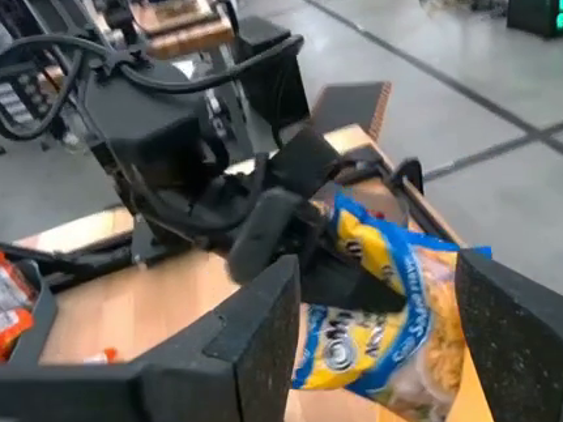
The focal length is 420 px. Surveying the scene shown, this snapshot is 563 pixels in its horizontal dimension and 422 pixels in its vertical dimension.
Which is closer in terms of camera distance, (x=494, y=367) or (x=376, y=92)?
(x=494, y=367)

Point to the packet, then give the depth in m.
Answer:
(414,328), 0.261 m

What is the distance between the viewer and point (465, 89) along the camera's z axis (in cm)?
252.3

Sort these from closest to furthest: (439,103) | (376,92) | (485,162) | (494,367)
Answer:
(494,367) → (485,162) → (439,103) → (376,92)

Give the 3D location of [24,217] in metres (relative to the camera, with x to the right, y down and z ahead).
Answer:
(-1.387, 0.035, 2.485)

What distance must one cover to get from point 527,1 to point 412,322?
3585 millimetres

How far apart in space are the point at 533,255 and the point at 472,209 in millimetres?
338

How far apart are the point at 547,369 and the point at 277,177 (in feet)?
0.848

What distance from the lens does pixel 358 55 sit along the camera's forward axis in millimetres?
3380

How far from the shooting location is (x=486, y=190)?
1.783m

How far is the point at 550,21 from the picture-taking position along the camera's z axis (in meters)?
2.813

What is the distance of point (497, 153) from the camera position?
1.959 m

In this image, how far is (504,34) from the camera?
9.879 ft

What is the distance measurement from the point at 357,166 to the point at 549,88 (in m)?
2.171

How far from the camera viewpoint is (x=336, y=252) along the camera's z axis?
26.7 cm

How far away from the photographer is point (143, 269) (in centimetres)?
71.4

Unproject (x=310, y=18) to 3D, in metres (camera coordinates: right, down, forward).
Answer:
(0.307, -1.983, 4.345)
